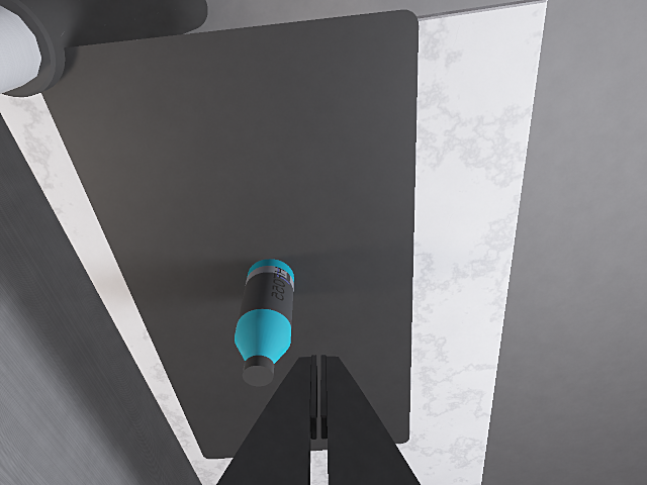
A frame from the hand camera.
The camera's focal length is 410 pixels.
How far does the spot at pixel <639, 278> lie from the point of view of this shot (centimeters)? A rough figure will do.
Roughly 138 centimeters from the viewpoint.

What is the distance between the camera and the bottle at pixel <265, 319> (centimeters)? A rough figure will do.
Maybe 43 centimeters.

Taking depth into account, what's the distance between the spot at pixel <434, 112> and the bottle at pixel <265, 319> (centimeters)? A rough figure will do.
Somewhere around 28 centimeters.

Depth check: is the spot at pixel <640, 88> in front of the spot at pixel <325, 198> from the camera's point of view? Yes or no?
no

The spot at pixel <601, 236> is how far from the camera (centimeters)? A rough figure will do.
Somewhere near 129 centimeters.

Tell me the distance from the viewpoint to the spot at pixel <434, 112>. Give it in centimeters. A rough figure will do.
Roughly 43 centimeters from the viewpoint.

